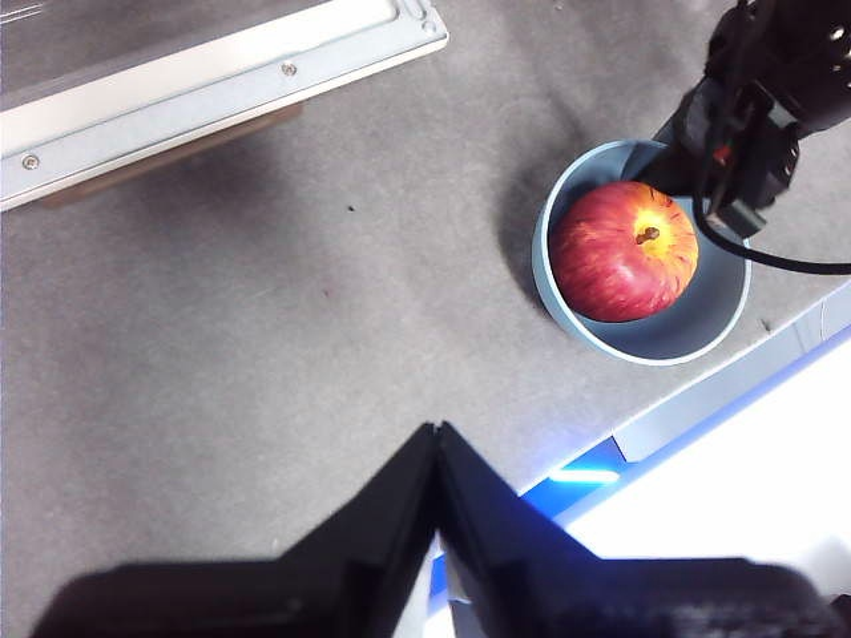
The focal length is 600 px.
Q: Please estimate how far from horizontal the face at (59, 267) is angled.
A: 0°.
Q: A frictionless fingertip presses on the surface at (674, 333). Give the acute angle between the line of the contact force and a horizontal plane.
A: 28°.
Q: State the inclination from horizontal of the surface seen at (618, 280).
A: 45°.
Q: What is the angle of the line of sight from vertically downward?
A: 15°.
